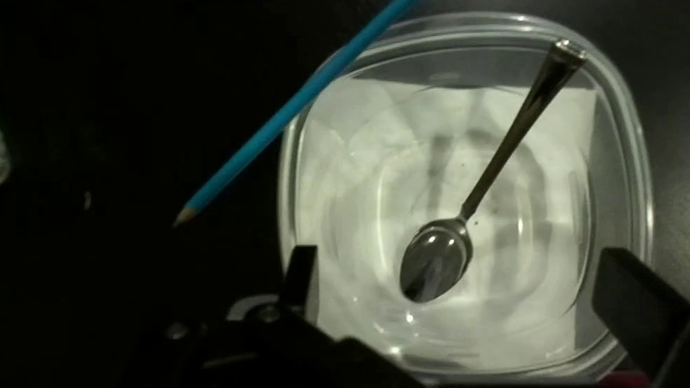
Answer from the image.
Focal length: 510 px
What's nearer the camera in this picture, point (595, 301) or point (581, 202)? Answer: point (595, 301)
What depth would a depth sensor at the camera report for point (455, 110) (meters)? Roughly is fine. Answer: roughly 0.30 meters
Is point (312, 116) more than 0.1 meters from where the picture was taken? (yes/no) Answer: yes
